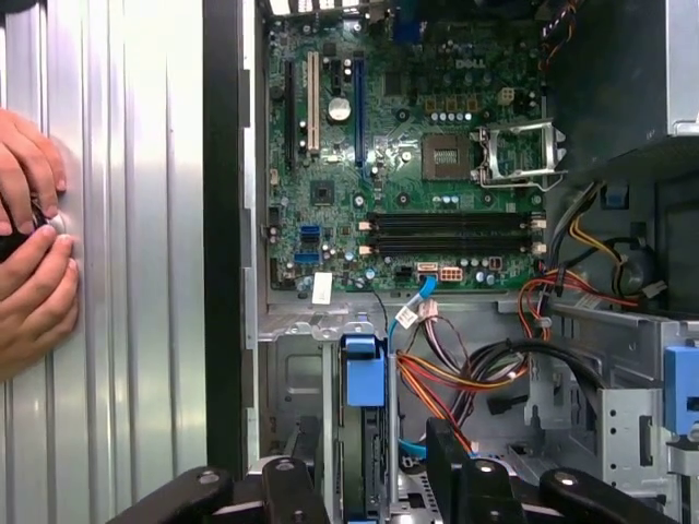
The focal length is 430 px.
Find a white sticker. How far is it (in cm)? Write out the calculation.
Location: (321, 278)
Edge pixels: (320, 303), (323, 272)
Size in the image = √((323 - 320)² + (303 - 272)²) = 31 px
Actual size ≈ 2.5 cm
Distance = focal length × actual size / size in the image = 430 × 2.5 / 31 = 34.7 cm
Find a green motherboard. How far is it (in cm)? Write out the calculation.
Location: (379, 206)
Edge pixels: (404, 43), (404, 287)
Size in the image = 287 - 43 = 244 px
Actual size ≈ 21.8 cm
Distance = focal length × actual size / size in the image = 430 × 21.8 / 244 = 38.4 cm
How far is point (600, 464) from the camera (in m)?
0.241
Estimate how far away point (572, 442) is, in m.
0.336
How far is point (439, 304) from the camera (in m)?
0.392
